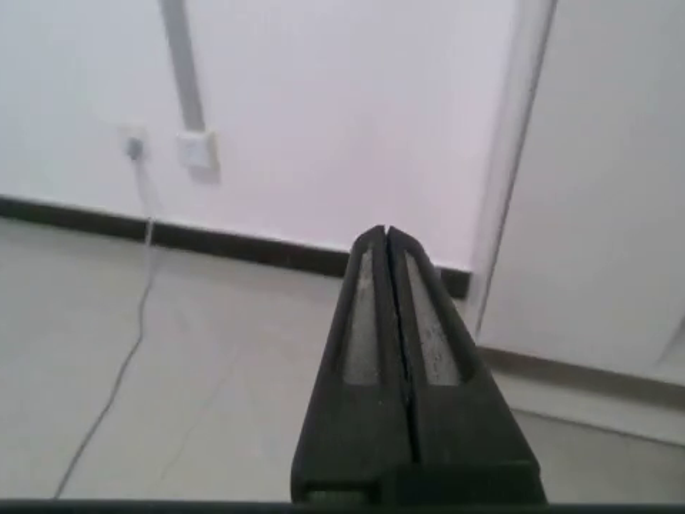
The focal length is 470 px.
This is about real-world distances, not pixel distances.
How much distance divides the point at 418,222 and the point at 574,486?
0.430m

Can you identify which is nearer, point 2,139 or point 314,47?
point 314,47

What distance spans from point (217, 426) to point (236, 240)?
356mm

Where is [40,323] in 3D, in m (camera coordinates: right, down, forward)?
(-0.514, 0.113, 0.793)

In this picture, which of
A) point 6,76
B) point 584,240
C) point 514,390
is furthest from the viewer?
point 6,76

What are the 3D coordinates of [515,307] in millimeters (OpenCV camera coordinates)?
(203, 59, 542)

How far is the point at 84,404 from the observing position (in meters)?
0.669

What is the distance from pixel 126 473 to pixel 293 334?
29.9cm

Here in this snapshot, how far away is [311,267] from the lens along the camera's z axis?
0.864 m

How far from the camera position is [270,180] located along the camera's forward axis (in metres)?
0.799

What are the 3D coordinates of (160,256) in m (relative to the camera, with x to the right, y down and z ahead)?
(-0.356, -0.001, 0.917)

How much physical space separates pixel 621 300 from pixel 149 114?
74.9 cm

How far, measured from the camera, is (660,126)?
398 millimetres

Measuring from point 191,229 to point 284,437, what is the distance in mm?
450

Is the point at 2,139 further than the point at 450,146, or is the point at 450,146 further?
the point at 2,139

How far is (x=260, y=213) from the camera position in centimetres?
84.2

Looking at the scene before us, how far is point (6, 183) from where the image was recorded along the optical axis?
96.9 centimetres

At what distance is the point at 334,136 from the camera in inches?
28.68

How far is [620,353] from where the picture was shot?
1.783 feet

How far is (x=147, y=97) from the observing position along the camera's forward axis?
0.774 meters

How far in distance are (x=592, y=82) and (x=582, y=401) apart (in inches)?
17.79

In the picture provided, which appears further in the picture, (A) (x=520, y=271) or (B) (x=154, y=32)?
(B) (x=154, y=32)

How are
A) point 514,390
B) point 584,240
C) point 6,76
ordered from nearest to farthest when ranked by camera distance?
point 584,240, point 514,390, point 6,76
